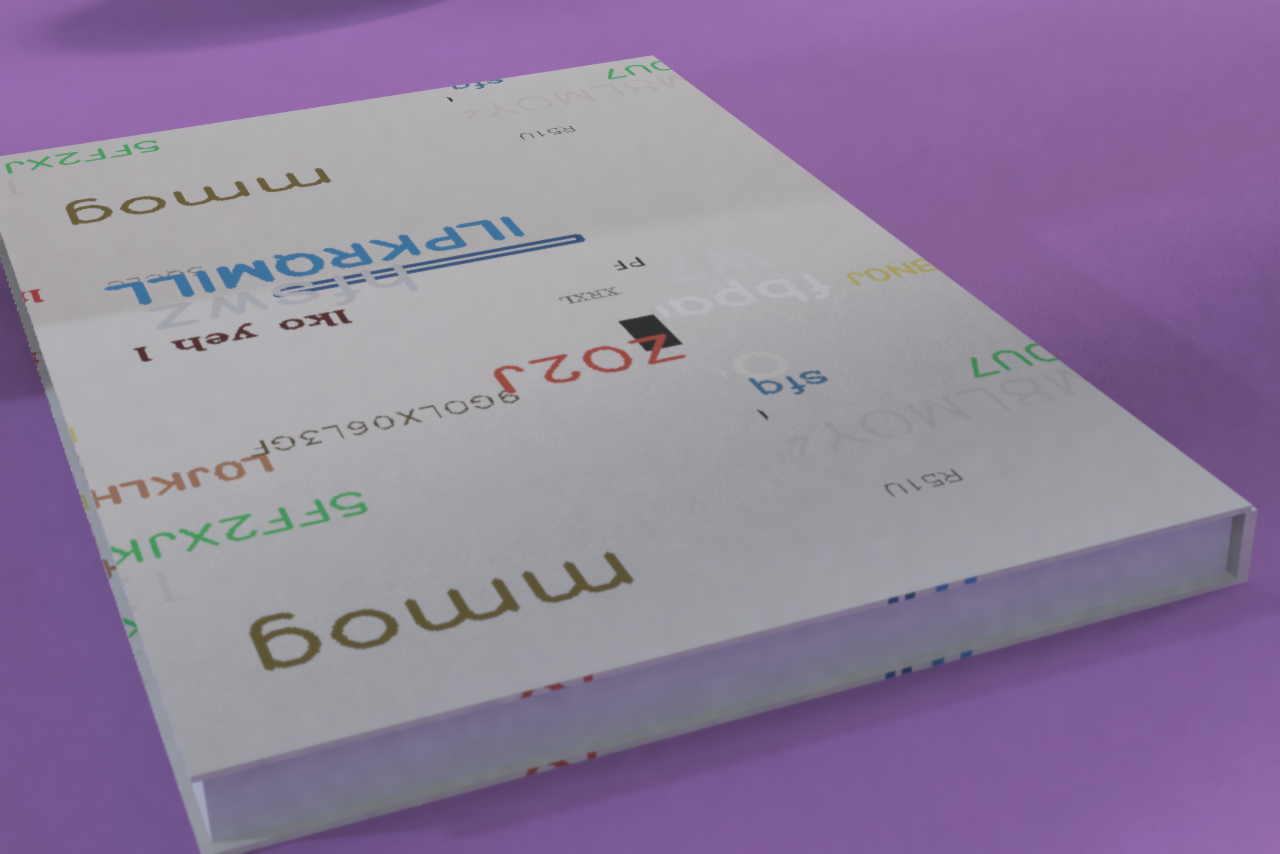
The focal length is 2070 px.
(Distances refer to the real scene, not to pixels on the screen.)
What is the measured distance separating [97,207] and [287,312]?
0.067 m

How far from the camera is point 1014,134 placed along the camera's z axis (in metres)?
0.459

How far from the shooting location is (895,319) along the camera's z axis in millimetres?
348

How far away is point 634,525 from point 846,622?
0.035 m

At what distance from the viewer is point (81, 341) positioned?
0.348 m

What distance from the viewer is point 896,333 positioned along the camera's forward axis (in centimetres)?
34.3

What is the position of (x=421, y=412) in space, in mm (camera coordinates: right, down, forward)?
(-34, -2, 323)

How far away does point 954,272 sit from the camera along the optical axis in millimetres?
395

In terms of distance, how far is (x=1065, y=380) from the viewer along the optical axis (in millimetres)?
327

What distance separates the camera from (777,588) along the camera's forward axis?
276mm

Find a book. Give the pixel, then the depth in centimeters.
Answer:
(546,440), 31.4 centimeters

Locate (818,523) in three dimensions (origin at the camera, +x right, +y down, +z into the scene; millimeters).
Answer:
(25, 14, 290)

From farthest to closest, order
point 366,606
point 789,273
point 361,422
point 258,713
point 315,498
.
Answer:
point 789,273 → point 361,422 → point 315,498 → point 366,606 → point 258,713

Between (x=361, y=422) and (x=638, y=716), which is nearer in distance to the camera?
(x=638, y=716)

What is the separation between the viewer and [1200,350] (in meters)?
0.364

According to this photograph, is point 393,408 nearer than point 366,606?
No

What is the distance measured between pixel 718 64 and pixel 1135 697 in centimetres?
26.7

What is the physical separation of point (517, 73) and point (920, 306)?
7.21 inches
